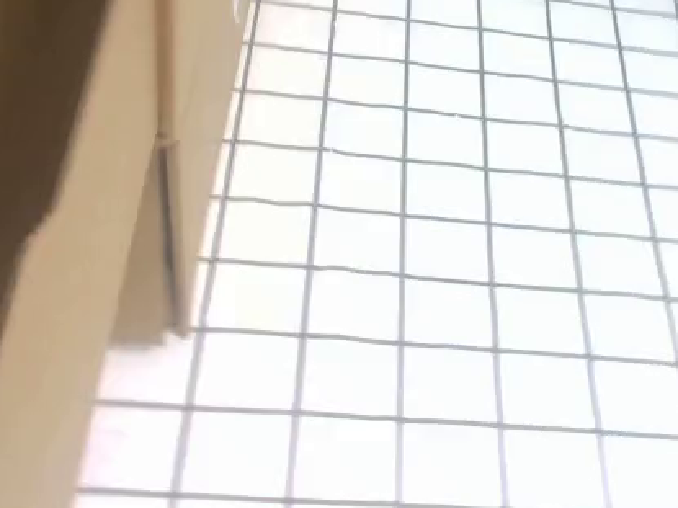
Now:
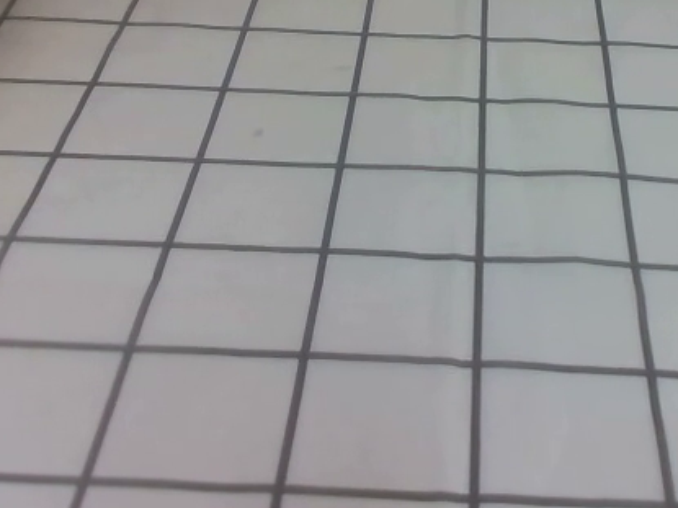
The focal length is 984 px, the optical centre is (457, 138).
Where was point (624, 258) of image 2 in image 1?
out of view
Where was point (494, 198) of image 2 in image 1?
out of view
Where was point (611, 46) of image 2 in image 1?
out of view
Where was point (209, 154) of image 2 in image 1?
out of view
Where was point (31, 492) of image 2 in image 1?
out of view
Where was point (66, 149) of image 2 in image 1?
out of view
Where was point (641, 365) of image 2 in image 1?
out of view
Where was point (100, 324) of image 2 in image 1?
out of view
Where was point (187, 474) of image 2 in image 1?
out of view
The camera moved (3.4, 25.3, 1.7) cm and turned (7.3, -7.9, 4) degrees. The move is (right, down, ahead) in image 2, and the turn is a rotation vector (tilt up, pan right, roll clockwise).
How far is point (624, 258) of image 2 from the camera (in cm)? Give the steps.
Match in image 1: out of view, so can't triangulate
Depth by eye ≈ 30.2 cm
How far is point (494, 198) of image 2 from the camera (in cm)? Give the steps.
Match in image 1: out of view, so can't triangulate
Depth by eye ≈ 32.2 cm
